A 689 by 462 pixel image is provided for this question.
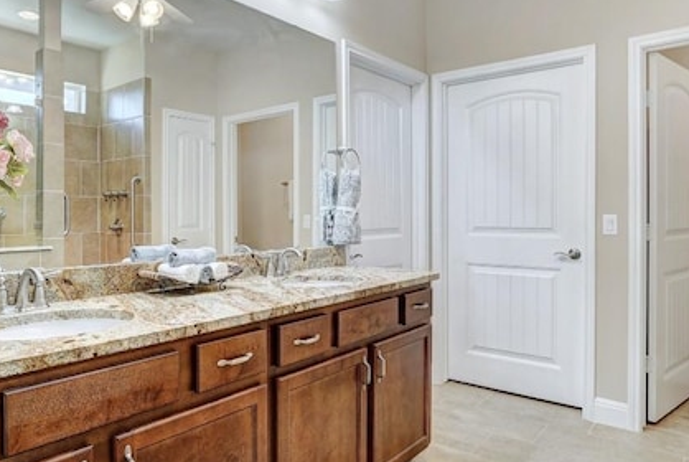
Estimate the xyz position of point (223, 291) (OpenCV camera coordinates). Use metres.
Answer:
(-0.43, 0.21, 1.82)

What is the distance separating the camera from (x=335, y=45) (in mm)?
2673

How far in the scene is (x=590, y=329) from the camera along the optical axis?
2983 millimetres

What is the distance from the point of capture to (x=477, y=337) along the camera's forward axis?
344cm

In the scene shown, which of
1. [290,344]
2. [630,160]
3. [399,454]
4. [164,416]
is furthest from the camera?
[630,160]

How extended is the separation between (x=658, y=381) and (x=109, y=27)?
3.16 metres

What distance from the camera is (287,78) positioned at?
2432mm

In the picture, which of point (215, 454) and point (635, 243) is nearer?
point (215, 454)

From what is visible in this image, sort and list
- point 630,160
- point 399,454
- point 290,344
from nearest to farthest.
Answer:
point 290,344
point 399,454
point 630,160

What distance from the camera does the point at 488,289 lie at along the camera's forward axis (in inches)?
133

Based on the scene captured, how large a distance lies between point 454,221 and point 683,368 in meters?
1.55

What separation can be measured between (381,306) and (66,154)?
1227 millimetres

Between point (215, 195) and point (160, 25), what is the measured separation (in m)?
0.68

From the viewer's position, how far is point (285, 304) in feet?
5.13

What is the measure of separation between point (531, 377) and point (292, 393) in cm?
211

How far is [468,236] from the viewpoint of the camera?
11.2ft

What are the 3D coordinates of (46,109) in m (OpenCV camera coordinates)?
(-0.93, -0.38, 1.54)

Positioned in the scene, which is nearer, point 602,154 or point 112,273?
point 112,273

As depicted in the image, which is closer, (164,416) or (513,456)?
(164,416)

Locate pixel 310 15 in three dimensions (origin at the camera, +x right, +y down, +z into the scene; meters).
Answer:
(-0.17, -1.06, 2.51)

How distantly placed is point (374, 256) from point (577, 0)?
183cm

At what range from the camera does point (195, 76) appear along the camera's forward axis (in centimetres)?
201

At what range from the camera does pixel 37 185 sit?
152 centimetres
